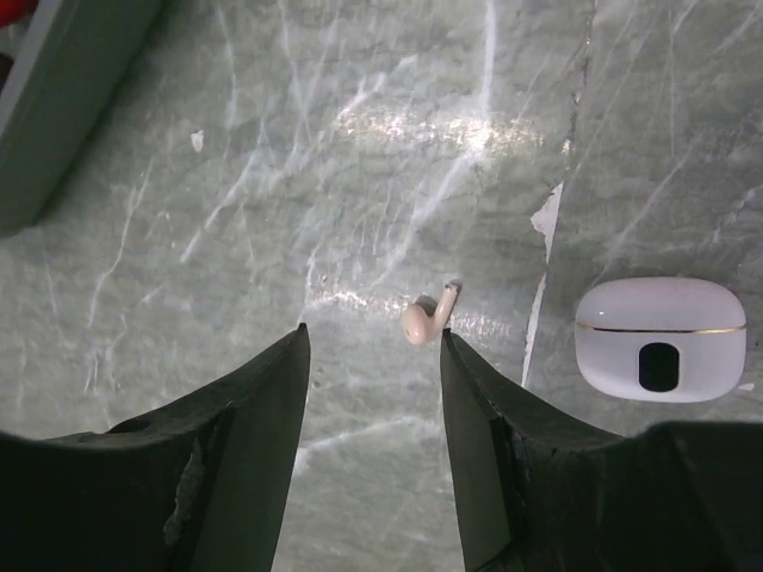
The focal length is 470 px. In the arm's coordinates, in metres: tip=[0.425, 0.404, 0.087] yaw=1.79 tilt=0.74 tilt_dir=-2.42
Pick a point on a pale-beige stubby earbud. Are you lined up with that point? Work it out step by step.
Pale-beige stubby earbud: pixel (422, 327)
Where the gripper would land if it went straight down: (439, 292)
Error right in the image ≈ -0.008 m
Error up in the image ≈ -0.017 m
Image right, in the arm's axes = (cos(yaw), sin(yaw)) = (cos(1.79), sin(1.79)) = (-0.217, 0.976)
Image up, in the arm's axes = (-sin(yaw), cos(yaw)) = (-0.976, -0.217)
Move = error right × image right + error up × image up = -0.008 × (-0.217, 0.976) + (-0.017) × (-0.976, -0.217) = (0.018, -0.004) m
Target = tip + move = (0.425, 0.404) + (0.018, -0.004) = (0.443, 0.400) m
Distance to move = √(0.018² + (-0.004)²) = 0.018 m
Lined up (within 0.02 m)? 0.018 < 0.02, so yes
